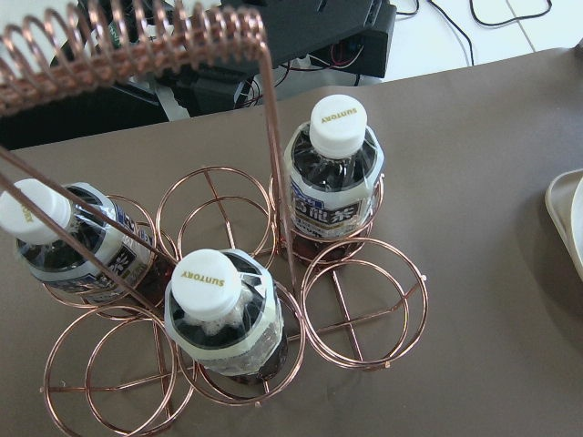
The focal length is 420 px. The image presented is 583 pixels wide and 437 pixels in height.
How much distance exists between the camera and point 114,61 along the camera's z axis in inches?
4.29

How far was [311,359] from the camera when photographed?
0.384 metres

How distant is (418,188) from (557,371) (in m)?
0.210

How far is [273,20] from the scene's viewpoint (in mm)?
505

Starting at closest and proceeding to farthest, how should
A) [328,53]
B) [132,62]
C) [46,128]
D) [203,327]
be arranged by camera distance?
[132,62]
[203,327]
[46,128]
[328,53]

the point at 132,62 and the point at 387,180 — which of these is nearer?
the point at 132,62

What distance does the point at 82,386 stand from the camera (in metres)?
0.379

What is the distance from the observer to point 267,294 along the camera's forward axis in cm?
22.6

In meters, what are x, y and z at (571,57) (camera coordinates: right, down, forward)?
(0.333, -0.195, 0.502)

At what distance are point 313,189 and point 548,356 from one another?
0.950ft

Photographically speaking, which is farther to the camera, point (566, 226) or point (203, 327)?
point (566, 226)

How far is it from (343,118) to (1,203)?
177 millimetres

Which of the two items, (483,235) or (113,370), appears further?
(483,235)

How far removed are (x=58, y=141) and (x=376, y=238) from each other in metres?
0.406

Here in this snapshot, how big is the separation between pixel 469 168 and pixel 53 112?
0.466 meters

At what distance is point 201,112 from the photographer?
0.516 metres

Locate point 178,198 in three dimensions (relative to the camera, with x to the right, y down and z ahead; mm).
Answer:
(-120, -23, 447)

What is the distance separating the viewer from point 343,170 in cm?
24.5

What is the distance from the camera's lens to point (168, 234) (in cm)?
43.2

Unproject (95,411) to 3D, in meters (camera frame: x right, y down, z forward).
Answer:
(-0.162, 0.157, 0.347)

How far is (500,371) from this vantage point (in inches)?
14.82

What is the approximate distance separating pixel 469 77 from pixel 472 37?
21.1cm

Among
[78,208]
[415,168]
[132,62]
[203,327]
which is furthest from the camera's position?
[415,168]
